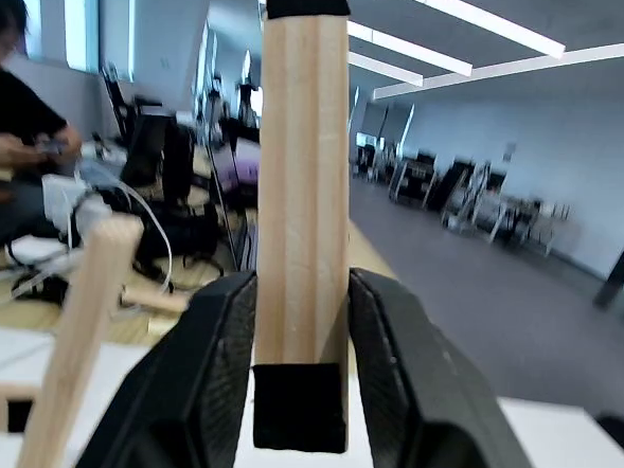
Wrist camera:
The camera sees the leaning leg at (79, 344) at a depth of 16 cm.
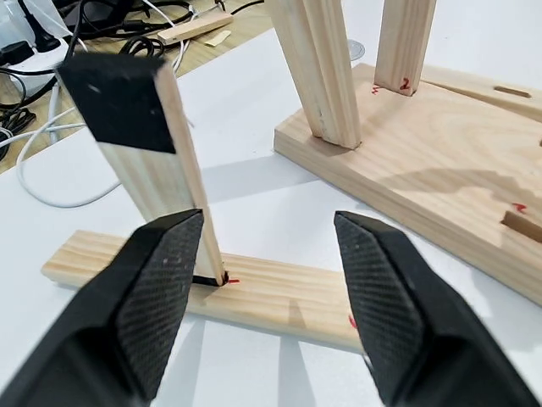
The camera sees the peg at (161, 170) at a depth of 10 cm.
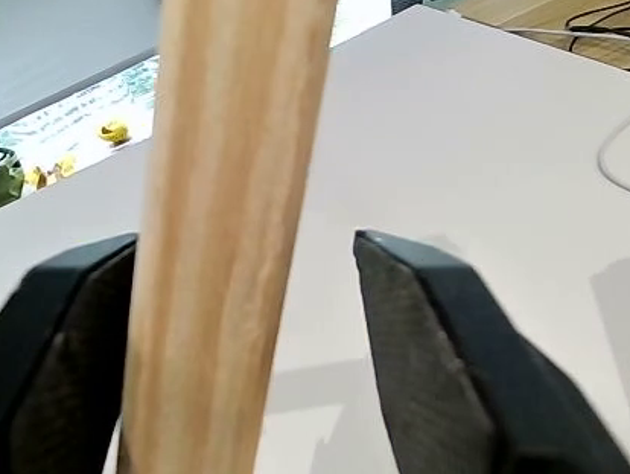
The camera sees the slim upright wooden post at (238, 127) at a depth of 6 cm.
